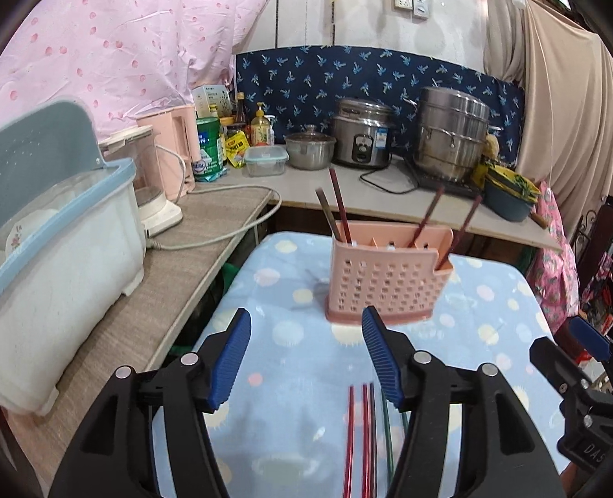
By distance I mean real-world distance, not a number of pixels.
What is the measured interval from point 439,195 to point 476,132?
1.847 feet

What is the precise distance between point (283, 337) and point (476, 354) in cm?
31.9

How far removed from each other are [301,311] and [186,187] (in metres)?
0.474

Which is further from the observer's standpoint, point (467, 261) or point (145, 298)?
point (467, 261)

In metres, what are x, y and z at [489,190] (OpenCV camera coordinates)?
(0.661, -0.208, 0.669)

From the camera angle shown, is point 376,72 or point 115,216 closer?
point 115,216

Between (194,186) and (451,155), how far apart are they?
0.820 m

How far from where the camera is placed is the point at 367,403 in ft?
0.843

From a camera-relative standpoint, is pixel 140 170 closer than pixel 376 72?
Yes

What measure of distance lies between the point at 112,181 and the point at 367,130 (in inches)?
30.94

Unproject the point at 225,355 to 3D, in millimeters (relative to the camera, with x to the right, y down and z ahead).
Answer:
(-30, 40, 81)

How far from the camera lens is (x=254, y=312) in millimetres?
381

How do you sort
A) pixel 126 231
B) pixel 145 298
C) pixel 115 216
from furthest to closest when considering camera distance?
pixel 145 298 > pixel 126 231 > pixel 115 216

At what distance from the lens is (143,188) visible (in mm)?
501

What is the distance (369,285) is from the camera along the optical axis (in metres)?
0.319

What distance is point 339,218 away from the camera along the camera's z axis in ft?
2.163

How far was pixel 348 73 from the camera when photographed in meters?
0.863

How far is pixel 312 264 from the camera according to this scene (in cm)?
48.3

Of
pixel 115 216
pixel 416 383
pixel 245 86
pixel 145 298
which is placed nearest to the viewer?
pixel 416 383

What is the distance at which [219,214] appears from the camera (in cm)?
51.1

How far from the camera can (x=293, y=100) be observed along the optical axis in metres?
1.010

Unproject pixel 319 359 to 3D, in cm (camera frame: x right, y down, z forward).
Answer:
(1.8, 15.5, 31.5)

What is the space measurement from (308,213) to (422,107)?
1.839 feet
